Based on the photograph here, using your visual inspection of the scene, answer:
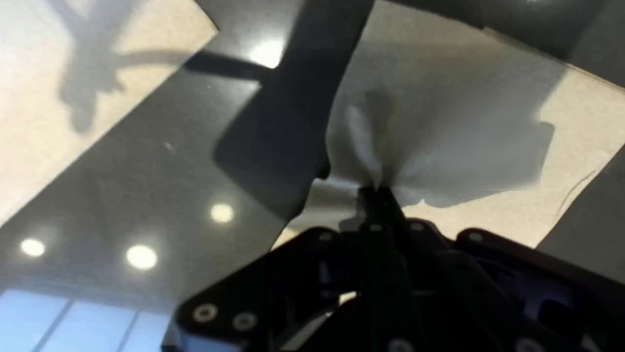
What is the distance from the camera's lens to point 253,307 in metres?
0.088

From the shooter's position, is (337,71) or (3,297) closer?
(337,71)

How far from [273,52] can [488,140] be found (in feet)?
0.334

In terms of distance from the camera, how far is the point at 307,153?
16.2 centimetres

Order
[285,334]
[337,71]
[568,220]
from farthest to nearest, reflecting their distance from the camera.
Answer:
[568,220], [337,71], [285,334]

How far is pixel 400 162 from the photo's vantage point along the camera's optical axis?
0.528ft

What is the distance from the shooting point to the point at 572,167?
0.168m

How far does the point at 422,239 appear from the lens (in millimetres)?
121

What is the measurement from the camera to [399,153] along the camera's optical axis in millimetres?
160

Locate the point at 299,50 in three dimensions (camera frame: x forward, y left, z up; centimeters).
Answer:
(14.1, 0.6, 5.0)

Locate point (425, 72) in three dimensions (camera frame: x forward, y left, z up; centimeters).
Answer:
(14.6, -4.5, 4.3)

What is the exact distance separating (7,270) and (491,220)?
0.829 feet

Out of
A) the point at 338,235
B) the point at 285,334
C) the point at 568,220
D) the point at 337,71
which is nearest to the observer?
the point at 285,334

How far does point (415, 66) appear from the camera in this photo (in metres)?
0.145

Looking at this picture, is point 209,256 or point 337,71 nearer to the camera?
point 337,71

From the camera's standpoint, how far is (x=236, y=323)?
3.31 inches

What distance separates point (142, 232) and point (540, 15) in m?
0.199

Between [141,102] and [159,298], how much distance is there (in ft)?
0.369

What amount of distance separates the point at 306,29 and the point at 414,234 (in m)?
0.086

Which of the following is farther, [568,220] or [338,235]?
[568,220]

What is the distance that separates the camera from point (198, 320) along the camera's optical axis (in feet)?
0.271

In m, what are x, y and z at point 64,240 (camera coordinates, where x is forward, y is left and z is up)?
(0.181, 0.126, -0.032)

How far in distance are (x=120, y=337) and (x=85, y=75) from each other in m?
0.156
